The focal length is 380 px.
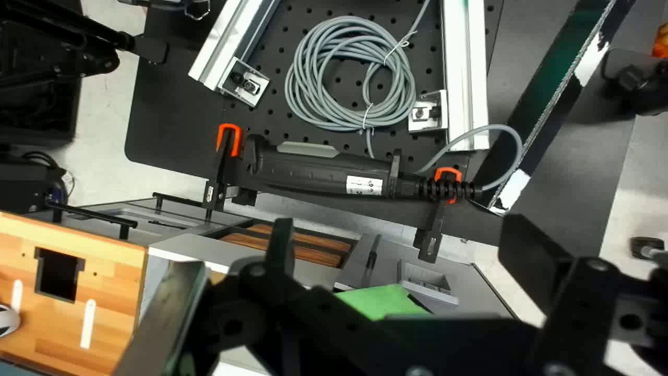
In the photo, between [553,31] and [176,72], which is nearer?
[553,31]

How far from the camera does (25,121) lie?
118.5 centimetres

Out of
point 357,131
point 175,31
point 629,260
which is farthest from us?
point 629,260

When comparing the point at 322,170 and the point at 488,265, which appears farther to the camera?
the point at 488,265

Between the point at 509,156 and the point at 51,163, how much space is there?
1.482m

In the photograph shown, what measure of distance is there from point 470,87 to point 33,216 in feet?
2.665

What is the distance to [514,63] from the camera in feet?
1.384

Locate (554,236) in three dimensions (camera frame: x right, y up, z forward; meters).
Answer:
(0.246, -0.053, 0.429)

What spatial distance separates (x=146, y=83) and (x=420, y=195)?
38.0 centimetres

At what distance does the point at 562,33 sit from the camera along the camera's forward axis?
1.334 feet

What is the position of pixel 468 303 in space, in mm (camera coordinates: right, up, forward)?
(238, -203, 680)

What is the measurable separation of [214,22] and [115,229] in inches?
18.98

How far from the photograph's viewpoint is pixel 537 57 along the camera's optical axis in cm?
42.0

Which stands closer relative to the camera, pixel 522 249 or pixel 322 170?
pixel 522 249

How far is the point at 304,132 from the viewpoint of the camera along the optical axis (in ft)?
1.513

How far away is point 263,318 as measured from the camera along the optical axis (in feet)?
0.337

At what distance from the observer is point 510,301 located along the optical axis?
1.095 metres

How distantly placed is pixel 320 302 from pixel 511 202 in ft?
1.245

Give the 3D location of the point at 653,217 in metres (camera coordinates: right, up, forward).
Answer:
(0.853, -0.076, 1.028)

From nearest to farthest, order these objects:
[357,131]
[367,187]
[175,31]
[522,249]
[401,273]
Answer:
[522,249] < [367,187] < [357,131] < [175,31] < [401,273]

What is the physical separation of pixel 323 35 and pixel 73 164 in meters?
1.279

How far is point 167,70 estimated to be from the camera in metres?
0.496

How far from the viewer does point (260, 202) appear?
1.214 metres
